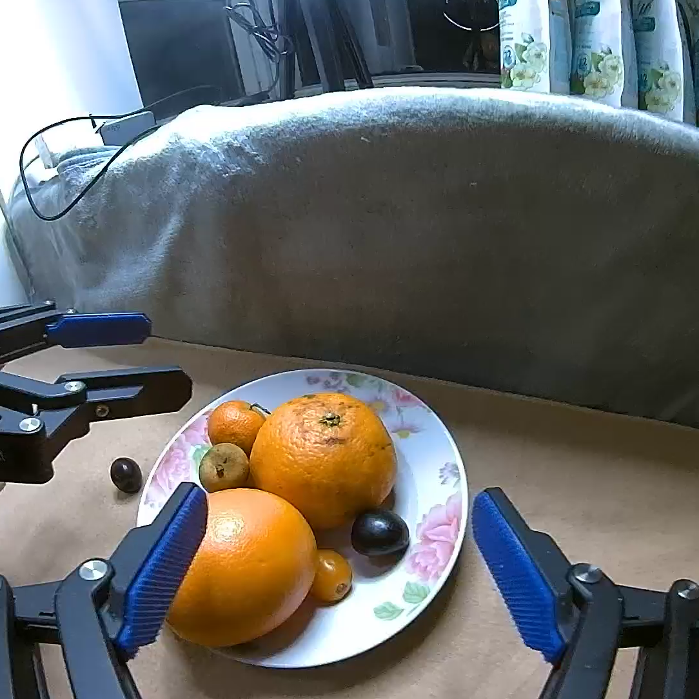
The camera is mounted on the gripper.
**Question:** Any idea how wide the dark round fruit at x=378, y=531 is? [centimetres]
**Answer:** It's about 2.6 centimetres across.

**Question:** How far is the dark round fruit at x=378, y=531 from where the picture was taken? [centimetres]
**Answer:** Looks like 17.1 centimetres.

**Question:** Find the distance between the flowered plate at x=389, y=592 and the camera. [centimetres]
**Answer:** I'd say 15.8 centimetres.

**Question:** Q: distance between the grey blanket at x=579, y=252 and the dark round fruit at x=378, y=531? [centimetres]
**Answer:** Best guess: 16.2 centimetres.

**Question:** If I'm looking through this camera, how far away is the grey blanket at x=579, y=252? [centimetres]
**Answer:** Its depth is about 15.7 centimetres.

